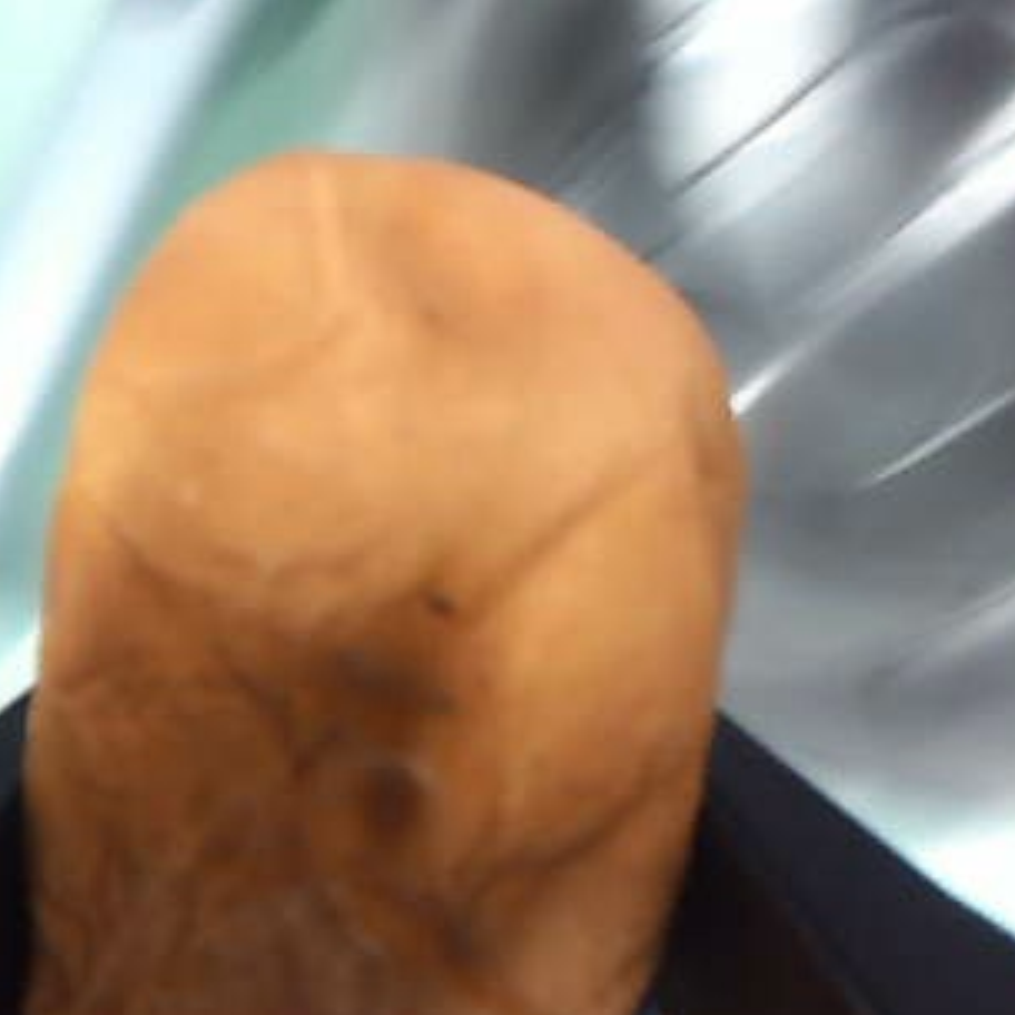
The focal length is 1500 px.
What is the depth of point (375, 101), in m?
0.211
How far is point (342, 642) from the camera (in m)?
0.093
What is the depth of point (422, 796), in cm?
9.1
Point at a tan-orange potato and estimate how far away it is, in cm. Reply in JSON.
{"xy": [395, 532], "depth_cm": 9.5}
